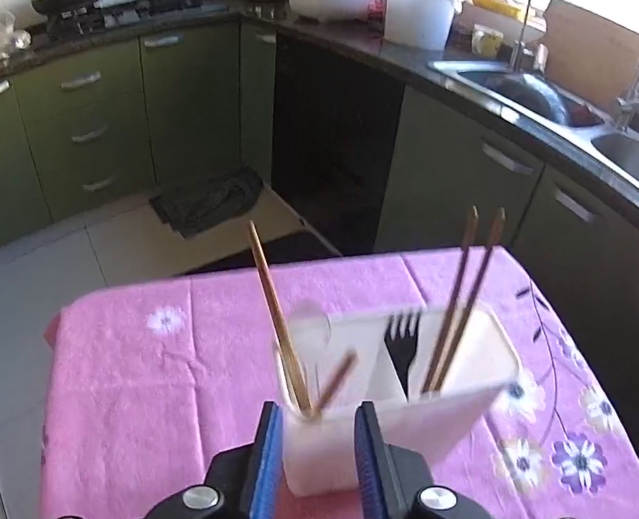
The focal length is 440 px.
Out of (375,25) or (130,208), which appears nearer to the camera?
(375,25)

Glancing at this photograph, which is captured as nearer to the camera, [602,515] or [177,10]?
[602,515]

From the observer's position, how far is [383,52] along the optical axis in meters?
1.051

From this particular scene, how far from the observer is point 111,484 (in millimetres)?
302

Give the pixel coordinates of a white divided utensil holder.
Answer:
(392, 424)

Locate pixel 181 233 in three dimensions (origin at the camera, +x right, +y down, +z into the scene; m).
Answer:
(-0.552, -0.112, 1.682)

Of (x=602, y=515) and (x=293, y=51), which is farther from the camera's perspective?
(x=293, y=51)

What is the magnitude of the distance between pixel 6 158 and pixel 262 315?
1416 millimetres

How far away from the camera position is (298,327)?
249 millimetres

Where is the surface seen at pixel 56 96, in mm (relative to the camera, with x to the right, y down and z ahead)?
(-915, -603, 1253)

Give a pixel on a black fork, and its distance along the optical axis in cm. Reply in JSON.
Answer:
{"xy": [402, 342], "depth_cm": 27.8}

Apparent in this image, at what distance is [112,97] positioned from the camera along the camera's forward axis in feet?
4.602

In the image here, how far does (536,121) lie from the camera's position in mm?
791

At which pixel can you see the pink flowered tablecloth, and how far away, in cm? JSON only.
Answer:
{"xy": [152, 413], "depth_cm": 36.0}

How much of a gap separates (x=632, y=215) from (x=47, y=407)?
34.58 inches

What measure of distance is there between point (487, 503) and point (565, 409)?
0.489 ft

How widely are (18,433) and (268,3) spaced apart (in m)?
1.818

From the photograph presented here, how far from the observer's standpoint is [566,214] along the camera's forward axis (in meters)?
0.736

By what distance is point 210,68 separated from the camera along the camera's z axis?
157.0 centimetres

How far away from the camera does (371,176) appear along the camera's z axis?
48.21 inches
